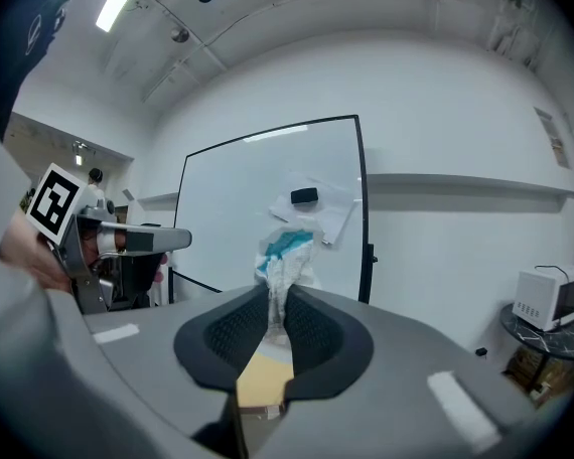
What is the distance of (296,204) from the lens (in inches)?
25.36

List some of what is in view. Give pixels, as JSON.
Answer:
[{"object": "crinkled plastic packet", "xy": [283, 249]}]

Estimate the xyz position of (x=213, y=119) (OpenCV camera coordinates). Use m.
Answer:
(-0.718, -1.077, 1.177)

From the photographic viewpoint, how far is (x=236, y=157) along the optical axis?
795 mm

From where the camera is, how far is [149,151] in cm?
180.4

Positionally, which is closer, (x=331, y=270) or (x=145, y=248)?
(x=145, y=248)

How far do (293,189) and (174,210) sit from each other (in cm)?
156.8

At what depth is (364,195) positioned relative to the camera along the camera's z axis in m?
0.55

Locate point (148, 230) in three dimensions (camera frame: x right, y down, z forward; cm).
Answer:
(-15.1, 0.4, 13.1)

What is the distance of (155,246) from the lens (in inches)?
5.40

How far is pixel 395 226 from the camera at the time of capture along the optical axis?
760mm

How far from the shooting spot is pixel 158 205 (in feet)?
5.49

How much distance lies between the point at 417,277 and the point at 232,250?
1.03 m

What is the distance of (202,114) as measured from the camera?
1271mm

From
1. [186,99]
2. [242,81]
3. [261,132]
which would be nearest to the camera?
[261,132]

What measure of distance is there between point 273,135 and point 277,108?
43.4 centimetres

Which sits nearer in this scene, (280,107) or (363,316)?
(363,316)

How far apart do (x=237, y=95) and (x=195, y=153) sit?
76.2 cm
